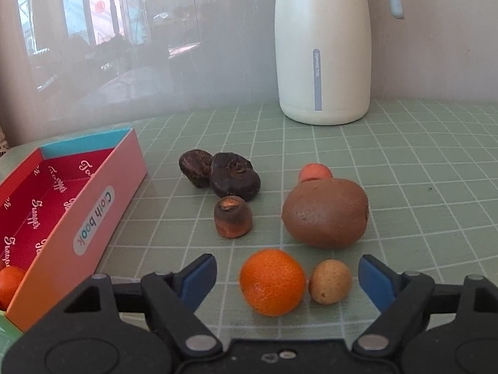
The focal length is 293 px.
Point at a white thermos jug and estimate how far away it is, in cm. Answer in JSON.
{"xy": [322, 29], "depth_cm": 30.2}
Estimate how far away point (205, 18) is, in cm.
40.1
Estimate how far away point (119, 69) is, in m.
0.44
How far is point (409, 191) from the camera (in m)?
0.25
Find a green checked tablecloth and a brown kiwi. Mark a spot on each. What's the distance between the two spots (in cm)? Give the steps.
Green checked tablecloth: pixel (470, 198), depth ~ 23.8 cm
Brown kiwi: pixel (325, 213), depth ~ 18.5 cm
Offset in the image plane ~ 14.9 cm
Depth offset = 23.8 - 18.5 = 5.3 cm
Straight-line distance = sqrt(offset in the image plane**2 + depth offset**2) = sqrt(14.9**2 + 5.3**2) = 15.8 cm
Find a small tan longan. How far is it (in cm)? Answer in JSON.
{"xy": [330, 281], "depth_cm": 15.9}
